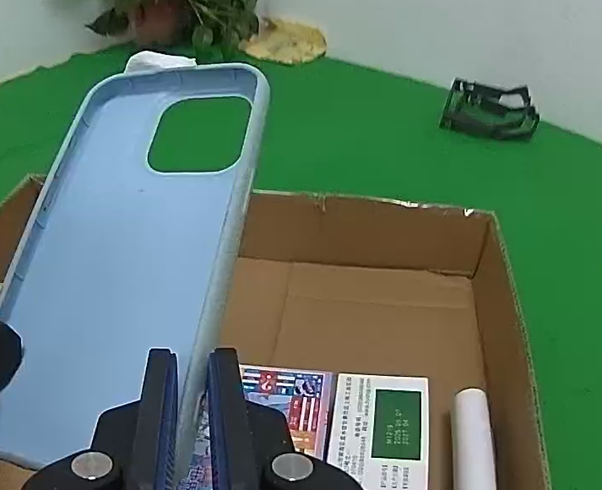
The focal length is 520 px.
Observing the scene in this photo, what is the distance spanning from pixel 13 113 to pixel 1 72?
0.23 meters

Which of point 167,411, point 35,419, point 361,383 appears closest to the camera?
point 167,411

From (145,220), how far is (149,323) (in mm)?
40

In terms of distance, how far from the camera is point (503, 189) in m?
0.70

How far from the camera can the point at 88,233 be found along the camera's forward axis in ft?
0.57

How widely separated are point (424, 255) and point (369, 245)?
0.06 m

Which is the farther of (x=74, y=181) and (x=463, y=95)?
(x=463, y=95)

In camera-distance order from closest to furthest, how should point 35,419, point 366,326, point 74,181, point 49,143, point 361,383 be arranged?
1. point 35,419
2. point 74,181
3. point 361,383
4. point 366,326
5. point 49,143

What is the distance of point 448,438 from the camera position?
1.248 ft

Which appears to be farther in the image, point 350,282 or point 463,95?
point 463,95

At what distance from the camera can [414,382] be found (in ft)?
1.24

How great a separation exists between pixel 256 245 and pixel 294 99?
482mm

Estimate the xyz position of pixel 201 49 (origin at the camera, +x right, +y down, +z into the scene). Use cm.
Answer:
(-21.4, -44.2, 111.1)

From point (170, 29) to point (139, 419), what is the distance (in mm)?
1210

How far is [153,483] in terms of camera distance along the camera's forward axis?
0.08 m

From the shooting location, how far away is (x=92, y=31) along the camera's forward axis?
3.833 ft

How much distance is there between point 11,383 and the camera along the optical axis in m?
0.14

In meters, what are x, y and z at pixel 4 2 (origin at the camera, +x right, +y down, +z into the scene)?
(-0.643, -0.550, 0.945)

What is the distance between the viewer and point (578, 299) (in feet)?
1.74

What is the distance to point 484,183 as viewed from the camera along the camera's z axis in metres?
0.71

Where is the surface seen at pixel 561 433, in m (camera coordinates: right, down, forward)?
(0.237, 0.163, 0.400)

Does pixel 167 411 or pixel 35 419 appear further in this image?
pixel 35 419

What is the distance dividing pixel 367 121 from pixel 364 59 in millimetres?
295
